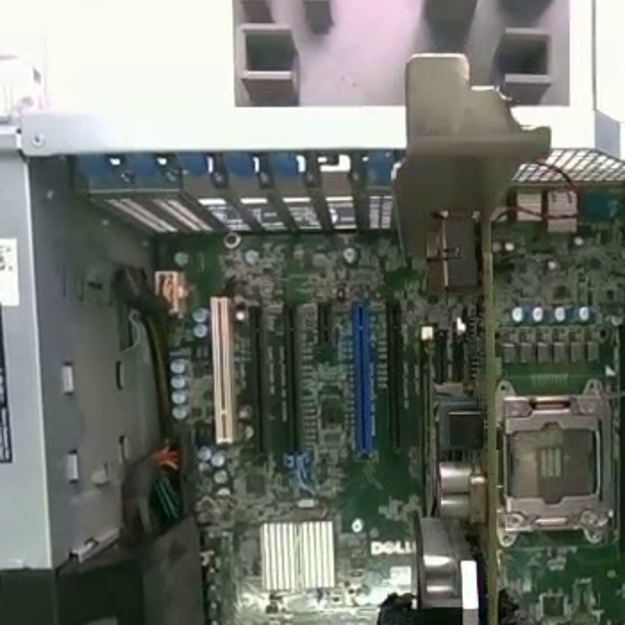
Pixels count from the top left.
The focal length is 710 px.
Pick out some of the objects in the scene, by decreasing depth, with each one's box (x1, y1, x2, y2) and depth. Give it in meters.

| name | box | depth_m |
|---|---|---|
| blue plastic part | [350, 300, 375, 457] | 0.427 |
| blue plastic part | [366, 152, 396, 188] | 0.306 |
| blue plastic part | [125, 154, 168, 182] | 0.305 |
| blue plastic part | [270, 152, 300, 180] | 0.303 |
| blue plastic part | [75, 155, 114, 184] | 0.302 |
| blue plastic part | [223, 152, 255, 180] | 0.300 |
| blue plastic part | [177, 152, 209, 177] | 0.299 |

